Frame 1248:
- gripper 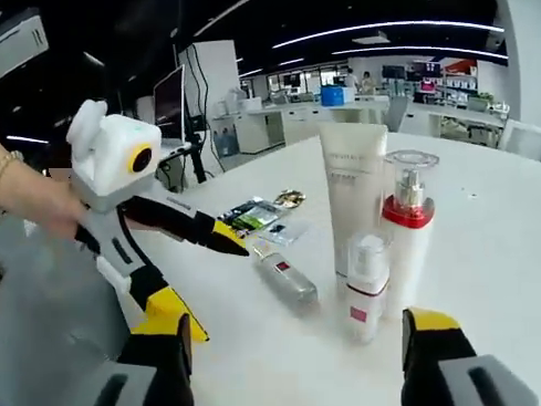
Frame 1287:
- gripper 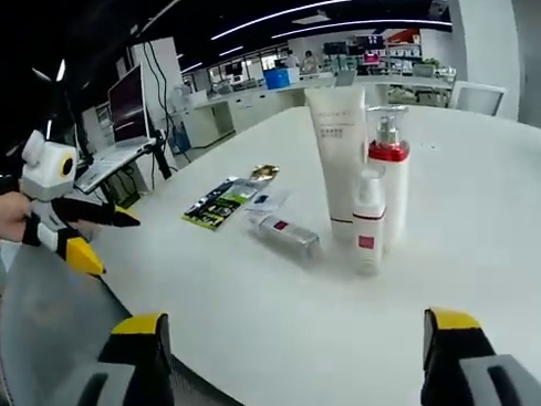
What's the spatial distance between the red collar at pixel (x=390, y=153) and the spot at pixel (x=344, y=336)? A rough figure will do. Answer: 17 cm
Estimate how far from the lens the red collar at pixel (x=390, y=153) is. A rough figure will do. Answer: 19 cm
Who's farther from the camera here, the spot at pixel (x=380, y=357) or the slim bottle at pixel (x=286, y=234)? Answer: The slim bottle at pixel (x=286, y=234)
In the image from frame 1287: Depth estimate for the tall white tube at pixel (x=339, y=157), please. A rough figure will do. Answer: 23 cm
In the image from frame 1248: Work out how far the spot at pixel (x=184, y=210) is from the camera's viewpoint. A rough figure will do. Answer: 22 cm
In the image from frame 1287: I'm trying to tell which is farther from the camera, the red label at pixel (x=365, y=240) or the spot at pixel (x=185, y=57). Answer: The spot at pixel (x=185, y=57)
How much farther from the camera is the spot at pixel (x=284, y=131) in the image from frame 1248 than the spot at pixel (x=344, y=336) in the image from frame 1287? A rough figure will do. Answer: 305 cm
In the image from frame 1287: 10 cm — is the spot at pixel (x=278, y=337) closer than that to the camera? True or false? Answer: False
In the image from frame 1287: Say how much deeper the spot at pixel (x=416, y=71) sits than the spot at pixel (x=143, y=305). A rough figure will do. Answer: 282 cm
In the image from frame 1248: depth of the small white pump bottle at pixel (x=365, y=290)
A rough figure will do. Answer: 15 cm
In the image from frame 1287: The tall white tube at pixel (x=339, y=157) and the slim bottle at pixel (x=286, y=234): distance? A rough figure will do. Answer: 11 cm
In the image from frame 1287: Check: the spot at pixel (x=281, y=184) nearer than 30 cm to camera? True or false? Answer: False
